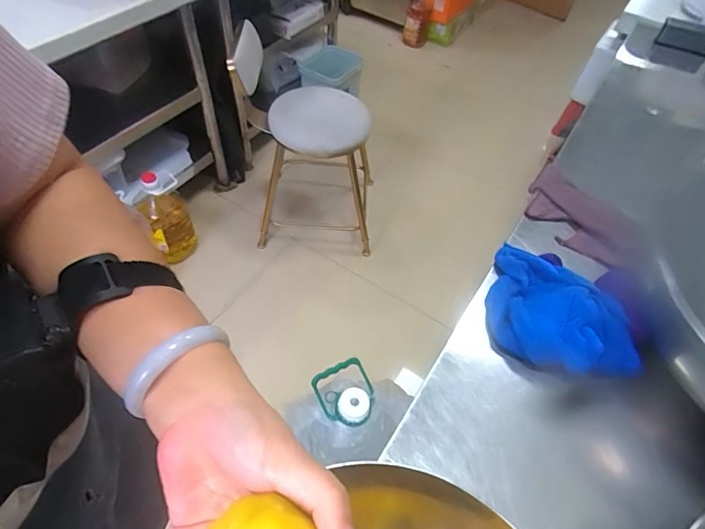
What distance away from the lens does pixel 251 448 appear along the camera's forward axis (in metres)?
0.206

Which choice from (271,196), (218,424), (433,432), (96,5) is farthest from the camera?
(271,196)

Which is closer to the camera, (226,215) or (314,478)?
(314,478)

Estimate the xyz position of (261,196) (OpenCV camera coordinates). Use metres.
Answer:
(-0.388, -0.289, 1.836)

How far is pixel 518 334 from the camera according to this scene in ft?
1.754

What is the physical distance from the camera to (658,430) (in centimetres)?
55.8

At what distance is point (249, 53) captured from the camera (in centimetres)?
143.3

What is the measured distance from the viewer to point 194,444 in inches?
8.68

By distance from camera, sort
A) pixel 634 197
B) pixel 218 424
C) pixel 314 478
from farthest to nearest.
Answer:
pixel 634 197
pixel 218 424
pixel 314 478

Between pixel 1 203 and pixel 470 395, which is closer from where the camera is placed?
pixel 1 203

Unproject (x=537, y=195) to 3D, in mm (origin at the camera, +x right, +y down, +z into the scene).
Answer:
(315, -118, 732)

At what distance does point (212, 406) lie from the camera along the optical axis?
222 mm

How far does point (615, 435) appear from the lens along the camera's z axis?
0.609 m

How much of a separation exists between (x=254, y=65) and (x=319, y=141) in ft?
1.110

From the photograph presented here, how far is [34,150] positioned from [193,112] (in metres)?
1.623

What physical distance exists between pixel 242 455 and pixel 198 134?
180.0 cm

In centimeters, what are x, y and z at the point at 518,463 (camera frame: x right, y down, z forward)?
(20.1, 24.1, 52.3)

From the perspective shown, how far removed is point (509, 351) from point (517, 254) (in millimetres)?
157

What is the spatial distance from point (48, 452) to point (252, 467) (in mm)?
207

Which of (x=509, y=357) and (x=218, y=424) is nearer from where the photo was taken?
(x=218, y=424)

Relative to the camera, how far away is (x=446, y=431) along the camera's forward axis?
478 millimetres

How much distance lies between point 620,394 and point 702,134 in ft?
4.113

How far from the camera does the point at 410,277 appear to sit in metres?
2.163
